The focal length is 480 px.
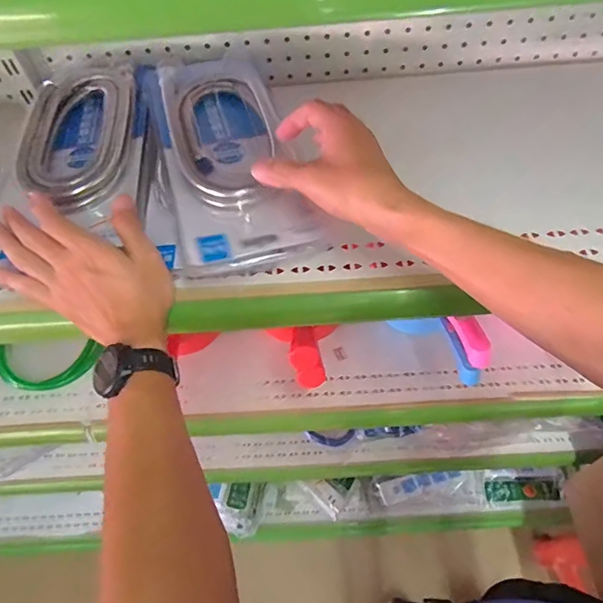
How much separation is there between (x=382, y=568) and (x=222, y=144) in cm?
123.3

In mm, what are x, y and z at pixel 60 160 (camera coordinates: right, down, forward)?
(-252, -148, 499)

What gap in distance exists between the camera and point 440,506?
4.170 feet

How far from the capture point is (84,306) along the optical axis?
40.7 cm

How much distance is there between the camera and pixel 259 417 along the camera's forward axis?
2.319 feet

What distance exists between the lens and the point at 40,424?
74.3 centimetres

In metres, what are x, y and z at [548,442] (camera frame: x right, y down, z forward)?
(0.507, 0.290, 0.979)

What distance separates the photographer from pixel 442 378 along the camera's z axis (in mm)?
726

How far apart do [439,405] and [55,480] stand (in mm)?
833

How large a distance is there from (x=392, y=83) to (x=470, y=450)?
28.35 inches

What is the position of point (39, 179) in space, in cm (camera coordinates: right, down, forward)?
(-25.2, -11.8, 46.0)

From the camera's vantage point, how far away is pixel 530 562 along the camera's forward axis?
129.4 cm

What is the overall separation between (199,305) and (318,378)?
0.694ft

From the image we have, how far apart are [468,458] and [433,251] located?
30.91 inches

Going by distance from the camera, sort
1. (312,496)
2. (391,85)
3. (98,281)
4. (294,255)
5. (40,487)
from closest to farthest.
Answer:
1. (98,281)
2. (294,255)
3. (391,85)
4. (40,487)
5. (312,496)

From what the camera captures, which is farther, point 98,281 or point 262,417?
point 262,417

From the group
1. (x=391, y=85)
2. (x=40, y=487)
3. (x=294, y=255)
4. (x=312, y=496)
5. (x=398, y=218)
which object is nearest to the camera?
(x=398, y=218)

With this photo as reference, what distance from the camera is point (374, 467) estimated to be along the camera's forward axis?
102.8cm

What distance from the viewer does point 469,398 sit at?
703 mm

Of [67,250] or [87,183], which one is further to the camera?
[87,183]

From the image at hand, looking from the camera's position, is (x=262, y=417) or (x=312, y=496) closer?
(x=262, y=417)

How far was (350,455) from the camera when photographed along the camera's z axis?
987 mm

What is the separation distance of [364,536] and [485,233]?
1.175 metres
